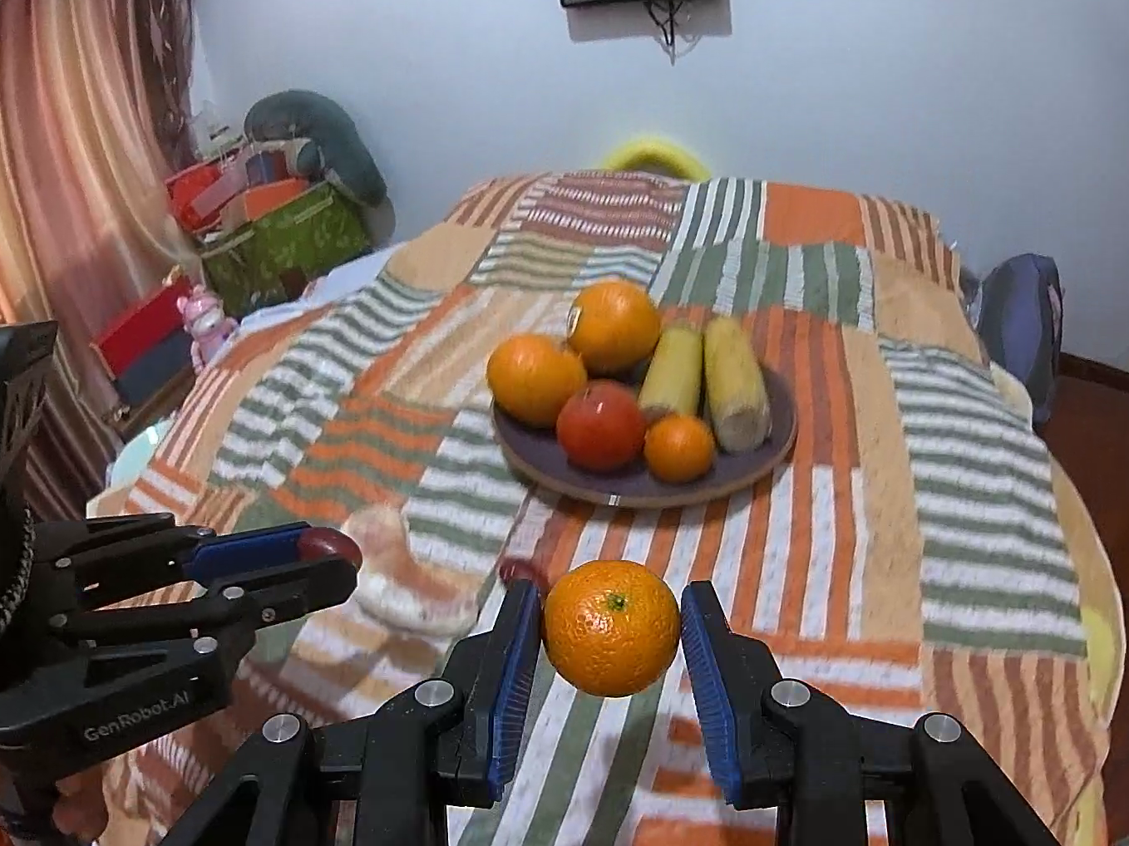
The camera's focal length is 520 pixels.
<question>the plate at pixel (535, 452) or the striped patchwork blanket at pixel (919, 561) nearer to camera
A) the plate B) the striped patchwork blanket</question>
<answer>B</answer>
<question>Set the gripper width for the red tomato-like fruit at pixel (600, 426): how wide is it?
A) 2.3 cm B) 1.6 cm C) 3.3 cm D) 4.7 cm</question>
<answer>D</answer>
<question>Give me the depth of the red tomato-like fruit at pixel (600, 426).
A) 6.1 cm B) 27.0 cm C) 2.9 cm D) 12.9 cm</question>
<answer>B</answer>
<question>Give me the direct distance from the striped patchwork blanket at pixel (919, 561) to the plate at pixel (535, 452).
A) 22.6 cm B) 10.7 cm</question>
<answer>A</answer>
